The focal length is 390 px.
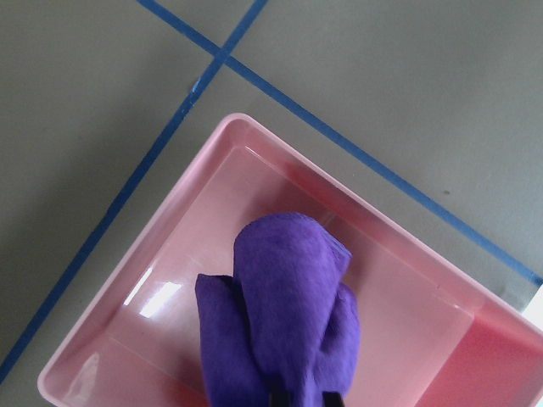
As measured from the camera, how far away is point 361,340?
394 mm

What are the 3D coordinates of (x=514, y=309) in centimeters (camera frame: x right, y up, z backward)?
(25.3, -11.3, -41.0)

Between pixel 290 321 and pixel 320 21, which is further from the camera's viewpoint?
pixel 320 21

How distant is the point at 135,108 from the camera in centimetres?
37.0

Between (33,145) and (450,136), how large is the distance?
404 millimetres

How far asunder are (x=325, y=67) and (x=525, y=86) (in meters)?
0.209

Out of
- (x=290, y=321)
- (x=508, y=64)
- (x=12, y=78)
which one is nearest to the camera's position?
(x=290, y=321)

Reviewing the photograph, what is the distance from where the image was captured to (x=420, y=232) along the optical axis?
15.68 inches

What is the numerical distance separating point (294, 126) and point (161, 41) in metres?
0.149

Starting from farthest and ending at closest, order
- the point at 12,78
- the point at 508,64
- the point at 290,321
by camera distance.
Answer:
the point at 508,64, the point at 12,78, the point at 290,321

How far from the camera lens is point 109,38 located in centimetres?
36.5

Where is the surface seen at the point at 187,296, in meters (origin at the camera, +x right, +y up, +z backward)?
(-0.082, -0.091, -0.379)

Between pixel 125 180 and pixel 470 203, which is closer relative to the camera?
pixel 125 180

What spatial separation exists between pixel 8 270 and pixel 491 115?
1.626ft

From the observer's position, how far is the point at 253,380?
0.653ft

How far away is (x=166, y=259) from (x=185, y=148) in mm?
107

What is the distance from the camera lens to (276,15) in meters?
0.376

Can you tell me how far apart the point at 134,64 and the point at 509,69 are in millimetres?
372

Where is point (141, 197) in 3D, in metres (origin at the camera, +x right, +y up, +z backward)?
(-0.125, 0.004, -0.374)

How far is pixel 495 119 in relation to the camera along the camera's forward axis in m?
0.399

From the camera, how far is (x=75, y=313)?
37.4cm

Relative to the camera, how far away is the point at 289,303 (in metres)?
0.204
